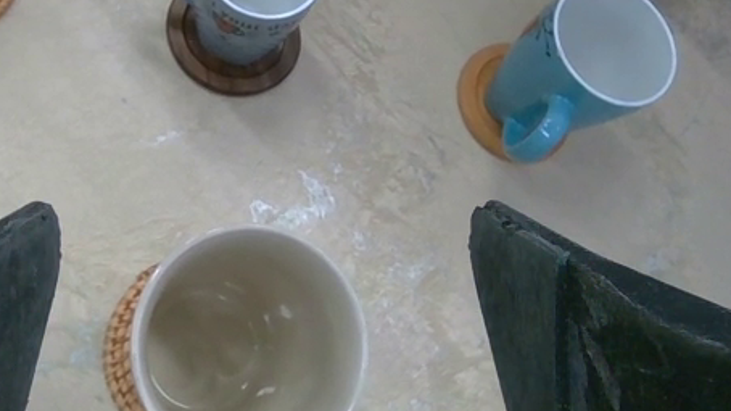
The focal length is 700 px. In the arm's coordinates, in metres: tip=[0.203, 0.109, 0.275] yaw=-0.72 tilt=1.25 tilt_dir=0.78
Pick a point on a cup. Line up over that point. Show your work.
Cup: at (556, 103)
Where the gripper would land: (167, 328)
Offset right in the image ~ 0.210 m
Offset up in the image ~ 0.123 m
Image right, in the arm's axes = (cos(yaw), sin(yaw)) = (cos(-0.72), sin(-0.72)) = (0.752, -0.659)
Image up, in the arm's axes = (-sin(yaw), cos(yaw)) = (0.659, 0.752)
Move = offset right * image right + offset up * image up = 0.210 * (0.752, -0.659) + 0.123 * (0.659, 0.752) = (0.239, -0.046) m
Target = tip + move = (0.203, 0.109) + (0.239, -0.046) = (0.442, 0.063) m
Length of the move = sqrt(0.239**2 + (-0.046)**2) = 0.243 m
Lined up before moving (within 0.02 m)? 0.243 >= 0.02, so no
